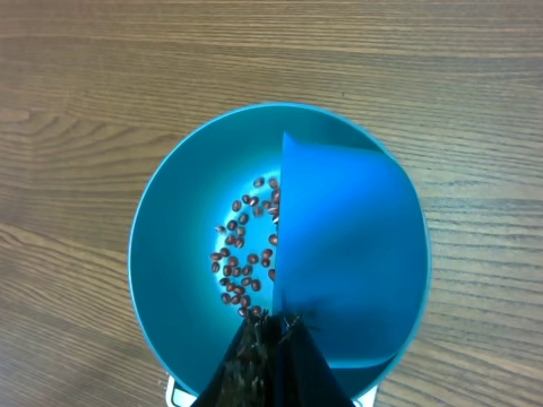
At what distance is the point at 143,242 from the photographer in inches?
8.82

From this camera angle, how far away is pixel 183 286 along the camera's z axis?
247 mm

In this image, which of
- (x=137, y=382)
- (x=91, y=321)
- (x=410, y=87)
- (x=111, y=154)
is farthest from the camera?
(x=111, y=154)

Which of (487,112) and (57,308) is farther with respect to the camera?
(57,308)

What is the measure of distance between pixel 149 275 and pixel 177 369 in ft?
0.188

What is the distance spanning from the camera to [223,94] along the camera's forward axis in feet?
1.093

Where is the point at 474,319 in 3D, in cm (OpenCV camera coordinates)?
(14.1, 8.0, 24.8)

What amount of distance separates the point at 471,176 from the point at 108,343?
33.1 centimetres

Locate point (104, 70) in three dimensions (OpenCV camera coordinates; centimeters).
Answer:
(-17.0, -13.6, 37.8)

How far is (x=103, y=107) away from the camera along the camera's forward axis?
1.216 ft

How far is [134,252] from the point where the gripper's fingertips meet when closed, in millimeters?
149

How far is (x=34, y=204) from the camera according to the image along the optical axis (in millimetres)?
377

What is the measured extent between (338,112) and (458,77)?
94 millimetres

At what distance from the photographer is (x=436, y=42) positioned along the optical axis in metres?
0.284

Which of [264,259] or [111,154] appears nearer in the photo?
[264,259]

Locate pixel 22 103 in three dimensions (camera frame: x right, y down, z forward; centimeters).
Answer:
(-27.2, -10.9, 40.5)

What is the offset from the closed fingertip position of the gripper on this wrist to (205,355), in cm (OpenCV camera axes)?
(-4.2, 5.7, 12.7)

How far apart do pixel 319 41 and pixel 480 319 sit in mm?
252

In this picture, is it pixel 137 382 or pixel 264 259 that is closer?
pixel 264 259

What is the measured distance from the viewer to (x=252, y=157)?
0.251 m

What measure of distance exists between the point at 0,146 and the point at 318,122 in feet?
1.242

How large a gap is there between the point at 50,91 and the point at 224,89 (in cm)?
20.4

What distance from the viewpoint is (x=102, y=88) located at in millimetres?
375

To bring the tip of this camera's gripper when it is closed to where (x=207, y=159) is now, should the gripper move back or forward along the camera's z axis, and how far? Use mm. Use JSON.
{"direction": "forward", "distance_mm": 142}

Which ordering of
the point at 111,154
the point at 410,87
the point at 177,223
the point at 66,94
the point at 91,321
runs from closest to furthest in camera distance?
the point at 177,223 → the point at 410,87 → the point at 91,321 → the point at 111,154 → the point at 66,94

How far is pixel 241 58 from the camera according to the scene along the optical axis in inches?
13.12

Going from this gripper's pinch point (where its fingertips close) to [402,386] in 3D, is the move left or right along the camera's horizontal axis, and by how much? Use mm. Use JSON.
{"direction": "right", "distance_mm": 90}
